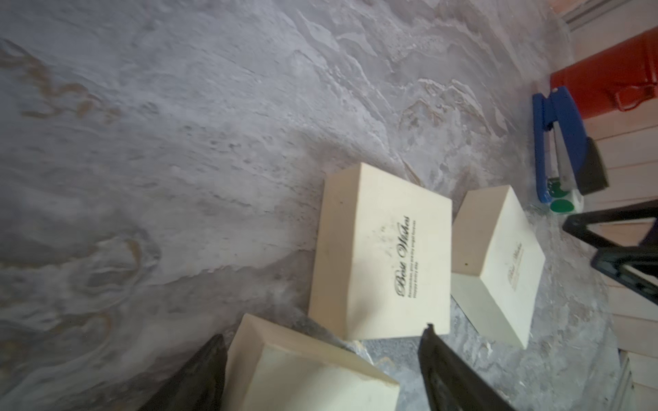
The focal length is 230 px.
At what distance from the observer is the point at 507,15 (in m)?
0.319

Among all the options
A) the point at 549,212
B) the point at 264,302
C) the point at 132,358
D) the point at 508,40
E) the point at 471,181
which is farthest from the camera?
the point at 549,212

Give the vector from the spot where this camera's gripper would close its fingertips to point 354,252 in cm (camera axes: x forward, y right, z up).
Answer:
(1.4, 1.5, 3.1)

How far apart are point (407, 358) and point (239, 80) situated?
8.01 inches

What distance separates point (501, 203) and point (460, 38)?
0.178 meters

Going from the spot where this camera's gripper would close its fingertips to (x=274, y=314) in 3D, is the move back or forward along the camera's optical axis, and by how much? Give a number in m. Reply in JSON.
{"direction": "forward", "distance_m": 0.027}

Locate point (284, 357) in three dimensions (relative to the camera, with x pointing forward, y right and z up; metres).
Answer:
(0.082, -0.014, -0.049)

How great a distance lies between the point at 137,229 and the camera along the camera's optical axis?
3.77 inches

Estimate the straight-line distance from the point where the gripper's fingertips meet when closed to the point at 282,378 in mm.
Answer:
21

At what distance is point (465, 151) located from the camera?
234 millimetres

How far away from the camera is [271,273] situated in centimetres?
12.3

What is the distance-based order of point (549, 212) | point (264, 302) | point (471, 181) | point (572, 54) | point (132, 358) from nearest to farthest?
point (132, 358) → point (264, 302) → point (471, 181) → point (549, 212) → point (572, 54)

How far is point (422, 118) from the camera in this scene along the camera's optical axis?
20.1cm

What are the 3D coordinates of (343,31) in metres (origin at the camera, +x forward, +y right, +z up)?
(0.163, 0.014, 0.118)

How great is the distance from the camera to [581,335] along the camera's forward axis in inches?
14.73

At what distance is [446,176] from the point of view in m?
0.213

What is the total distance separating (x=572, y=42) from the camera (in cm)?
49.5

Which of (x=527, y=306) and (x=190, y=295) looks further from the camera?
(x=527, y=306)

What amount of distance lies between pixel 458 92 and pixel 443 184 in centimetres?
9.9

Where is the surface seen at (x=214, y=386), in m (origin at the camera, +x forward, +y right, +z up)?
(0.082, -0.039, -0.059)

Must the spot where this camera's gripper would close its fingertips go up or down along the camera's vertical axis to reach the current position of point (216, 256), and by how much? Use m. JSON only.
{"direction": "up", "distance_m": 0.030}

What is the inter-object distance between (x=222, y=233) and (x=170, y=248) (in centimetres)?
2.2

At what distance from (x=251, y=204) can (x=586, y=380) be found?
0.583 m

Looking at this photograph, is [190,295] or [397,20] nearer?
[190,295]

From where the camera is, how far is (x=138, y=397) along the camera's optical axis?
91 mm

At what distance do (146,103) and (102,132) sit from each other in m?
0.020

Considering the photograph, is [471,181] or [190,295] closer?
[190,295]
